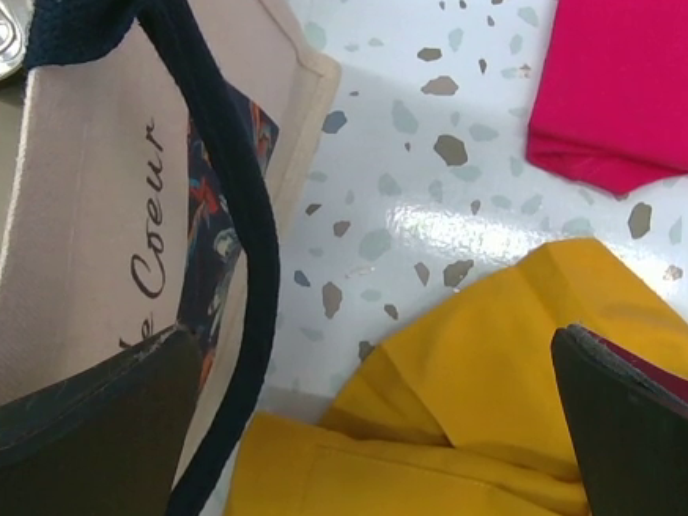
[request] Distance of the mustard cloth at pixel <493, 507> relative to the surface at <493, 85>?
[reply] 0.228 metres
[request] Please tell me the depth of the mustard cloth at pixel <493, 507> as seen from the camera.
[reply] 0.292 metres
[request] is the surface at <3, 263> further away than 0.06 metres from cam
True or false?
[reply] true
[request] What's the camera depth reading for the surface at <523, 474>?
[reply] 0.297 metres
[request] The surface at <636, 129> — depth?
[reply] 0.325 metres
[request] Calculate the distance from the surface at <523, 474> to the surface at <674, 32>.
[reply] 0.248 metres
